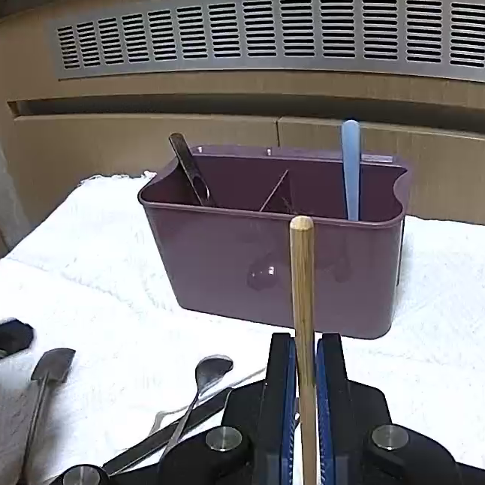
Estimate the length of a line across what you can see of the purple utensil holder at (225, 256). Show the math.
True span ~ 13.7 cm
Edges: (256, 322), (280, 147)
Span in the image = sqrt((280 - 256)**2 + (322 - 147)**2) = 177 px
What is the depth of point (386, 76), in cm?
39.2
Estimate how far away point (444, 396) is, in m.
0.283
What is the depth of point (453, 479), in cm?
6.8
